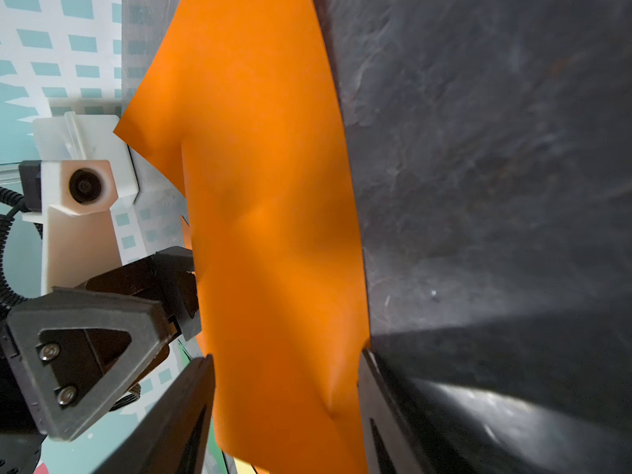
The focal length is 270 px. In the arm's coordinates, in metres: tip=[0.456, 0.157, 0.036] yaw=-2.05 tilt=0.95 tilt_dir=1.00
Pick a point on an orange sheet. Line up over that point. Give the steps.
Orange sheet: at (231, 119)
Where the gripper would land: (327, 351)
Gap right in the picture: about -0.054 m
Gap up in the picture: about 0.079 m
Picture right, in the arm's axes = (cos(yaw), sin(yaw)) = (cos(-2.05), sin(-2.05)) = (-0.461, -0.887)
Picture up, in the arm's axes = (-sin(yaw), cos(yaw)) = (0.887, -0.461)
Move = gap right * picture right + gap up * picture up = -0.054 * (-0.461, -0.887) + 0.079 * (0.887, -0.461) = (0.095, 0.011) m
New position = tip + move = (0.456, 0.157) + (0.095, 0.011) = (0.551, 0.168) m
Length of the move = sqrt(0.095^2 + 0.011^2) = 0.096 m
Lined up before moving (within 0.02 m)? 0.096 >= 0.02, so no
